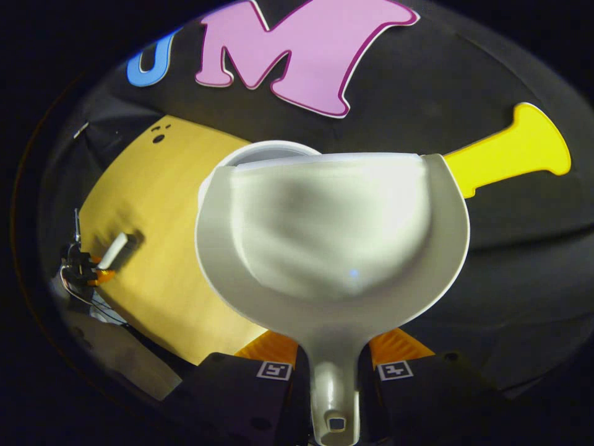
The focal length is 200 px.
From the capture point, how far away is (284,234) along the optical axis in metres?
0.162

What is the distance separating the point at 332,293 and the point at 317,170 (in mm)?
112

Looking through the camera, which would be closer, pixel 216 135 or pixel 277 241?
pixel 277 241

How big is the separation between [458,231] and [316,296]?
0.118 metres

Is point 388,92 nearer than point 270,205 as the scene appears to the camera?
No

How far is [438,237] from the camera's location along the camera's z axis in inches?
4.69

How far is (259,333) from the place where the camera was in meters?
0.416

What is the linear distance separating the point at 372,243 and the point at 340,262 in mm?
31

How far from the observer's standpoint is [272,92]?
0.303m

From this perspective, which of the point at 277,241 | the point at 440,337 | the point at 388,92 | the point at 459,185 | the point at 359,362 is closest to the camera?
the point at 359,362

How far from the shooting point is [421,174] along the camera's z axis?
140 millimetres

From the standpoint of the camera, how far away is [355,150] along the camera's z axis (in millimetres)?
380

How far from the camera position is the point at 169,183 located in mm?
521

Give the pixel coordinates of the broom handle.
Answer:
[114, 251]

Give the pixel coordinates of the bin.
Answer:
[270,149]

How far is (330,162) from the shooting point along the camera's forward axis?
6.09 inches

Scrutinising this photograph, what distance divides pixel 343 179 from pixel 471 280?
64.0 cm

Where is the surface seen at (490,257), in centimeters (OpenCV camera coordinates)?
(58.4, 12.1, 37.7)

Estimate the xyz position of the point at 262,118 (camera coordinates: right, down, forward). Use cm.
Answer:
(-9.4, -27.9, 40.9)
